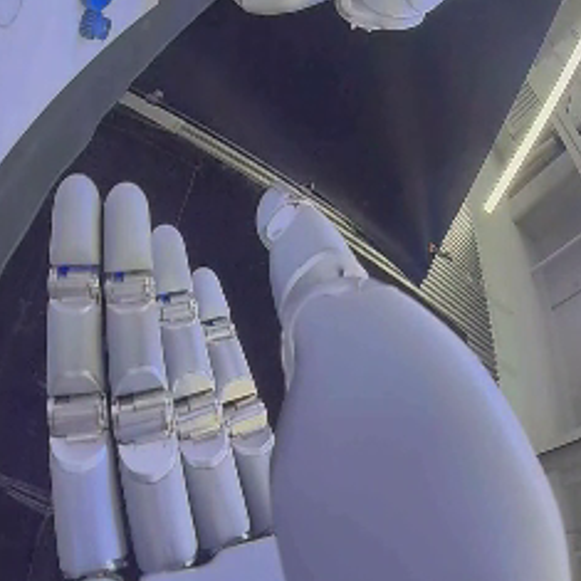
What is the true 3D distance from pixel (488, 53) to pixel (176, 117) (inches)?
44.8
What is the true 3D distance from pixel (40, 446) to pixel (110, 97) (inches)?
23.5
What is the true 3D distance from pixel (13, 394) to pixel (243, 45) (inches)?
38.8
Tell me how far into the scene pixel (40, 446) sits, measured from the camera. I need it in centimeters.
57.5
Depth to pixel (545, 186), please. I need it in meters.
2.664
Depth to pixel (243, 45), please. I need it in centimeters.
96.0
